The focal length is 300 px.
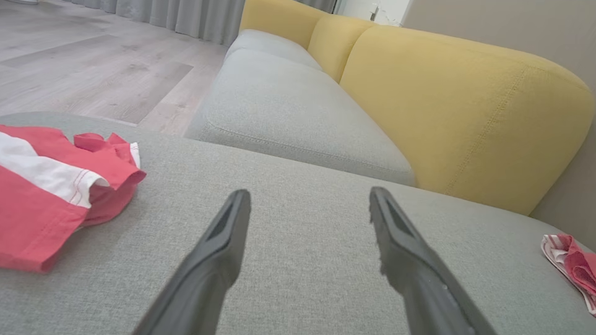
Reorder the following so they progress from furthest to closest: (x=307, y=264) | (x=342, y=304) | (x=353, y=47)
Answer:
(x=353, y=47)
(x=307, y=264)
(x=342, y=304)

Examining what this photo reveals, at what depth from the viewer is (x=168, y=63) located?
7.099ft

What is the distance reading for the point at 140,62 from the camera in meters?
1.987

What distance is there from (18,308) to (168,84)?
1.806m

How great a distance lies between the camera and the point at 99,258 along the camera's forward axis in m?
0.229

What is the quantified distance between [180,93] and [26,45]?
88.5 centimetres

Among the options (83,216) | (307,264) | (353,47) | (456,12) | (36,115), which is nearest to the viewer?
(83,216)

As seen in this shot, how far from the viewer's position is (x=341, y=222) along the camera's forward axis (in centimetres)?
35.7

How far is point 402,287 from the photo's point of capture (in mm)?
77

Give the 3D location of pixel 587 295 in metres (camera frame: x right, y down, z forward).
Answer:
(0.383, 0.170, 0.368)

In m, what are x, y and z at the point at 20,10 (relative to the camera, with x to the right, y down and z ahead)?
(-2.133, -1.214, 2.283)

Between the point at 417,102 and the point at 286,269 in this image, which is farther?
the point at 417,102

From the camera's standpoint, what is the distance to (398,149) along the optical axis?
86.9 centimetres

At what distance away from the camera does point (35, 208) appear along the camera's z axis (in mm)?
212

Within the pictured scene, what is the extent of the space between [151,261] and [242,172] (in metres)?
0.180

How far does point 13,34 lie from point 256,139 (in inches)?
81.45

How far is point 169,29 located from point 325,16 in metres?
1.901

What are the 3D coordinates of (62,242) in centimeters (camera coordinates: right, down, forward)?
(-16.3, 5.2, 20.8)

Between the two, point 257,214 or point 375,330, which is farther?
point 257,214

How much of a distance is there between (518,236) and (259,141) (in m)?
0.503

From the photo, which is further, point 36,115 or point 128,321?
point 36,115

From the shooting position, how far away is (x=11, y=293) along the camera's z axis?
0.622ft

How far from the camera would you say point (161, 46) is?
259.0 cm
